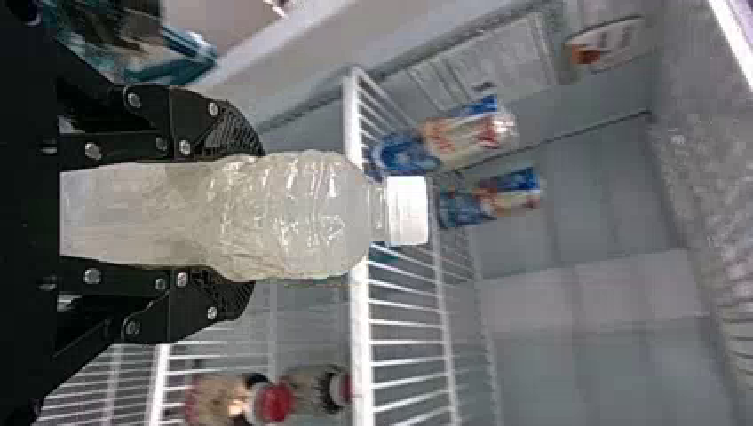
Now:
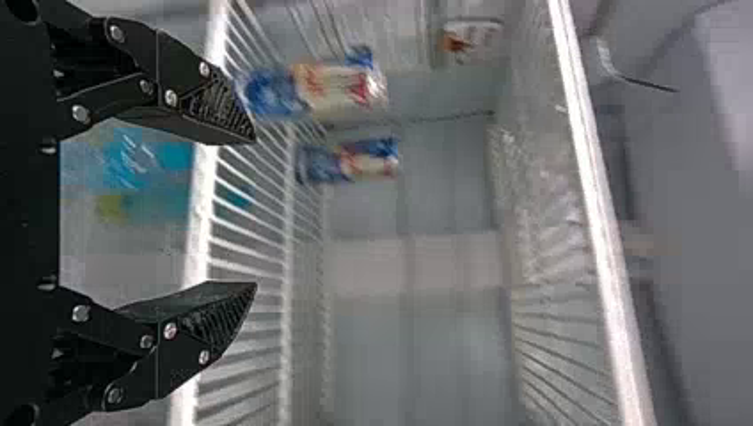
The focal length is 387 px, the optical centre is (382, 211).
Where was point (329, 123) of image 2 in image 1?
[462, 167]
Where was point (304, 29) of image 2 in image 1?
[425, 84]
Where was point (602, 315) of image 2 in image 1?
out of view
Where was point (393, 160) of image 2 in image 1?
[536, 192]
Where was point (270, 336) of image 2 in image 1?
[436, 386]
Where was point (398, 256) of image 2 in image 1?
[560, 289]
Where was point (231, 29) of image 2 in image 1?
[363, 106]
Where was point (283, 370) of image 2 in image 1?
[452, 418]
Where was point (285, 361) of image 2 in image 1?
[453, 409]
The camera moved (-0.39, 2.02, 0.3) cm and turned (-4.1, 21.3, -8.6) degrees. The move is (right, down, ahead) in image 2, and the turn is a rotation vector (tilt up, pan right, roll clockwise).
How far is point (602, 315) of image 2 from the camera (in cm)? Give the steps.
In image 1: out of view, so can't triangulate
Depth ≈ 23.5 cm
